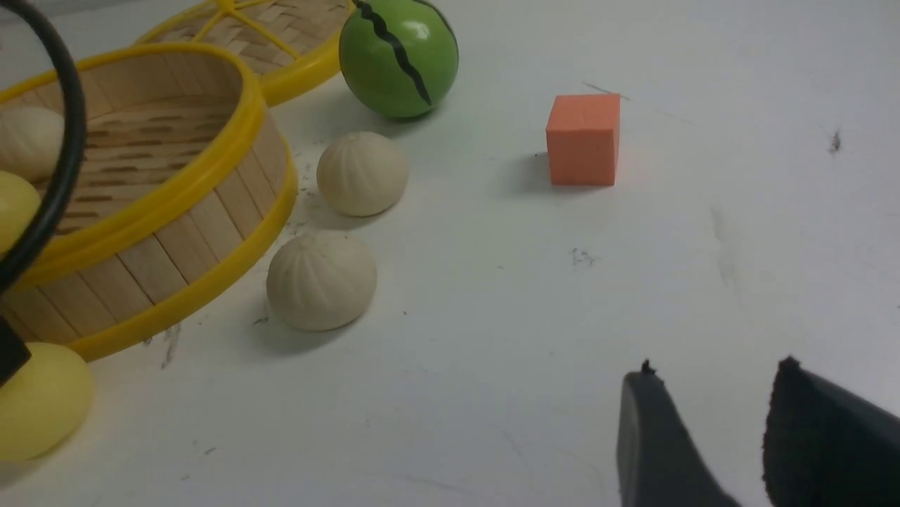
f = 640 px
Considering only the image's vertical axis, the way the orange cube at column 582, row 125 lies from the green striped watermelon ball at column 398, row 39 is down.
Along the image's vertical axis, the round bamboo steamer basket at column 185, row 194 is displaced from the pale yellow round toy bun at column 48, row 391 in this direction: up.
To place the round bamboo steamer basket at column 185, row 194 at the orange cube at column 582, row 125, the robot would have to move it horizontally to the right in the image.
